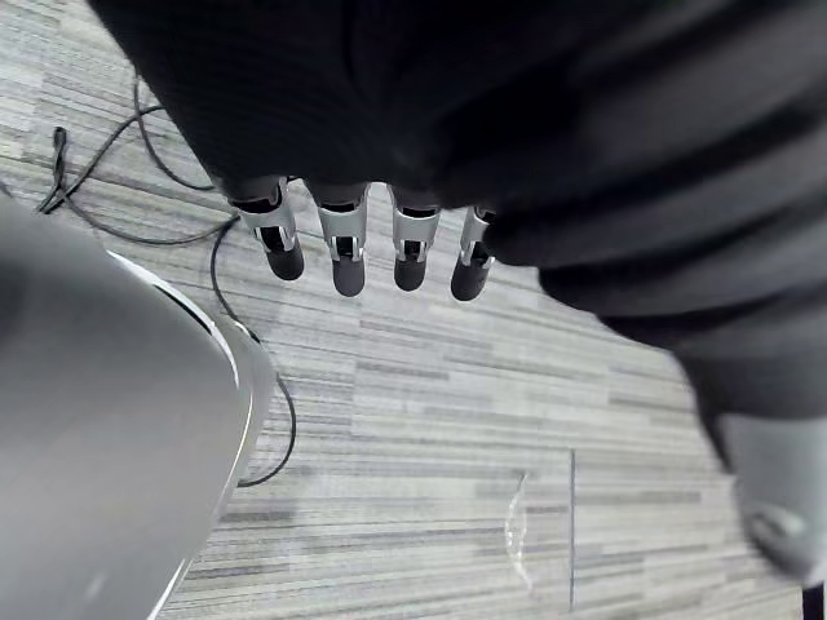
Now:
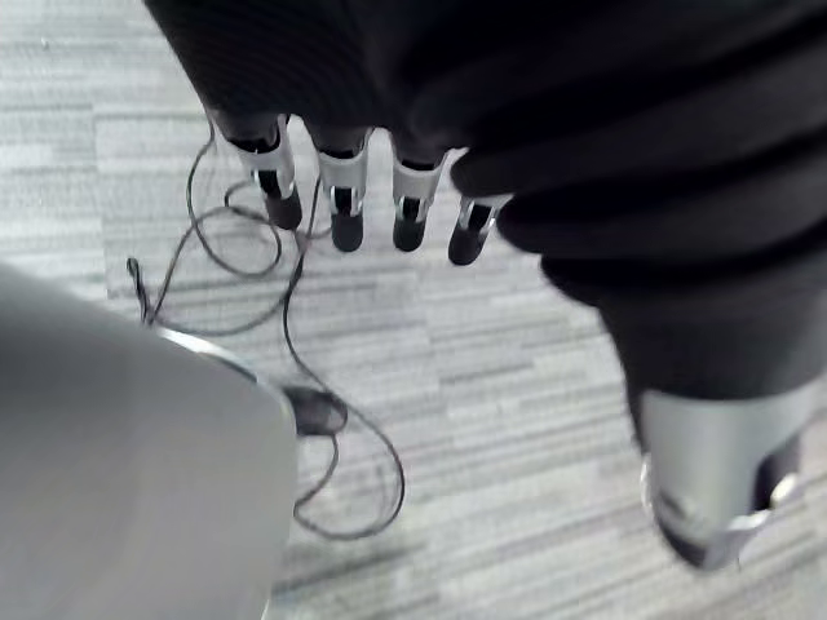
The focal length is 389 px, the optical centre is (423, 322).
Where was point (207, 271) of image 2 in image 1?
[143, 170]
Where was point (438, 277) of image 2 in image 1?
[386, 266]
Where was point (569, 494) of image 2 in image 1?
[442, 503]
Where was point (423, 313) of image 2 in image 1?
[361, 295]
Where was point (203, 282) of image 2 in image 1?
[135, 180]
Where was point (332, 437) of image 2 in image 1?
hidden
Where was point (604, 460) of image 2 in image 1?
[483, 482]
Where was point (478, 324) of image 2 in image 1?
[411, 322]
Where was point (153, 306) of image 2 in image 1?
[68, 186]
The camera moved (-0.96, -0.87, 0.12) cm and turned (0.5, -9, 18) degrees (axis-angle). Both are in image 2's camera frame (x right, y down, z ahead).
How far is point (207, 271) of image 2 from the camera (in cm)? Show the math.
Match in image 1: (143, 170)
Lens distortion: small
Without the rotation = (143, 170) rotated by (-0.5, 9, -18) degrees = (199, 264)
Parallax in x = 199 - 207 = -8 px, too small to triangulate
Estimated depth ≈ 57.5 cm
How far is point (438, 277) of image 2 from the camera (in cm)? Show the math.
Match in image 1: (386, 266)
Lens distortion: small
Without the rotation = (386, 266) rotated by (-0.5, 9, -18) degrees = (431, 274)
Parallax in x = 431 - 438 = -7 px, too small to triangulate
Estimated depth ≈ 67.2 cm
